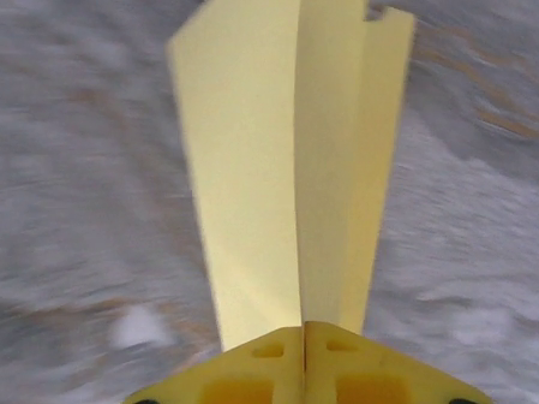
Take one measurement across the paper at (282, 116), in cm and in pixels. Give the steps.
Physical span ≈ 8.3 cm
Edge pixels: (184, 133), (399, 97)
Span in the image = √((399 - 184)² + (133 - 97)²) = 218 px
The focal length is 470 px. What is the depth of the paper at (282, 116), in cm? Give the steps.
Distance = focal length · physical span / span in the image = 470 · 8.3 / 218 = 17.9 cm
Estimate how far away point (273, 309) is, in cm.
18.1
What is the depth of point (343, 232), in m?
0.181
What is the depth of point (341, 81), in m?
0.178
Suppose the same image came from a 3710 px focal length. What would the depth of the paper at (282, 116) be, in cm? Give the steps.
Distance = focal length · physical span / span in the image = 3710 · 8.3 / 218 = 141.3 cm
